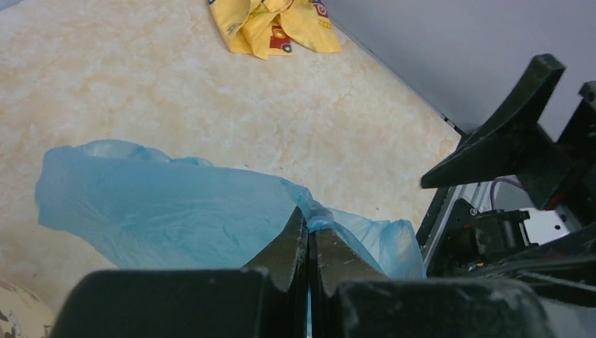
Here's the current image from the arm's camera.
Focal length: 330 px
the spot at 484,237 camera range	48.2cm.
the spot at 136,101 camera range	49.3cm.
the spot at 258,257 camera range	8.7cm.
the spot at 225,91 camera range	54.9cm.
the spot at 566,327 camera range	61.4cm.
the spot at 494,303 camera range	3.1cm.
